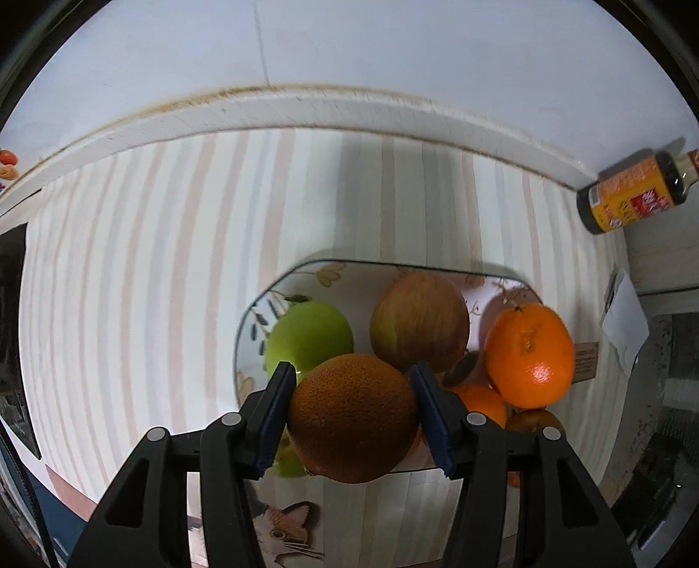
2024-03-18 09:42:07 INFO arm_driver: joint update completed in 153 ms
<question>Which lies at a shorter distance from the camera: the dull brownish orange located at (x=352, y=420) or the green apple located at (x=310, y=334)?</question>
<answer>dull brownish orange</answer>
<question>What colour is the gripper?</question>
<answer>The gripper is black.</answer>
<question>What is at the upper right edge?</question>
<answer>A small dark bottle with a label</answer>
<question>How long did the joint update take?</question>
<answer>The joint update took 153 ms.</answer>
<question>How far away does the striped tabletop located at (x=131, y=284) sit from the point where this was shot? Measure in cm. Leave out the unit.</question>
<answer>19</answer>
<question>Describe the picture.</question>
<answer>A black gripper holds a round orange-brown fruit above a plate of assorted fruit on a striped surface, with a small bottle off to the side.</answer>
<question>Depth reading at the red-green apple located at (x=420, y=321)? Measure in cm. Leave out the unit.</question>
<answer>14</answer>
